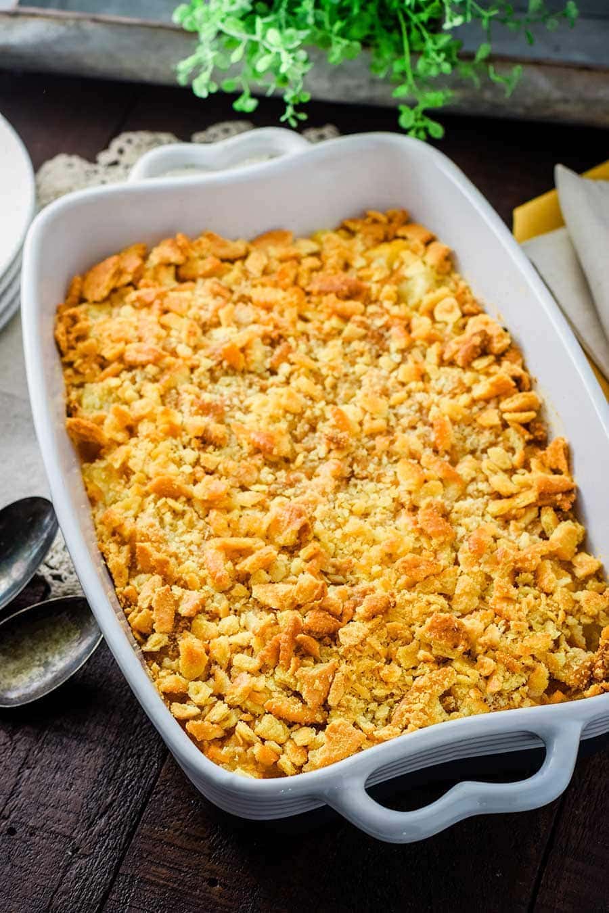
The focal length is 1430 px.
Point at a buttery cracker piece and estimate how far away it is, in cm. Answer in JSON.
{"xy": [336, 744], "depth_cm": 67.6}
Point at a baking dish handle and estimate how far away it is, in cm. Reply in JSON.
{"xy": [464, 793], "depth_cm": 64.0}
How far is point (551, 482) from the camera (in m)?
0.758
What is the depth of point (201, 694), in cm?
68.7
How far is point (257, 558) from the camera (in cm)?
72.6
